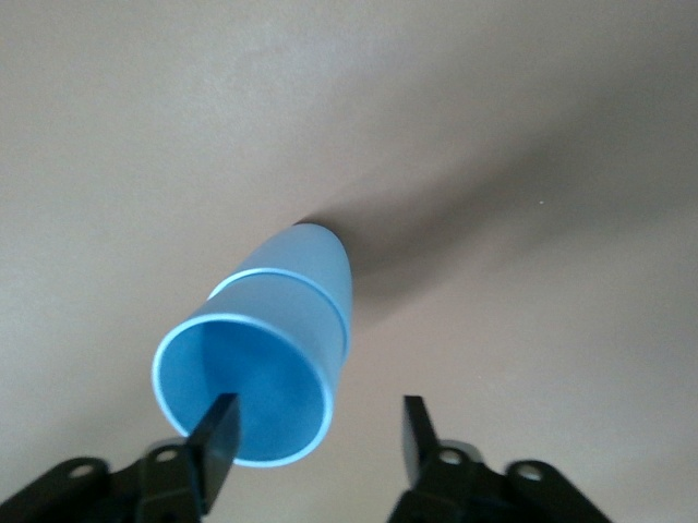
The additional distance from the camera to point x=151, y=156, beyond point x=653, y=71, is 4.9 cm.
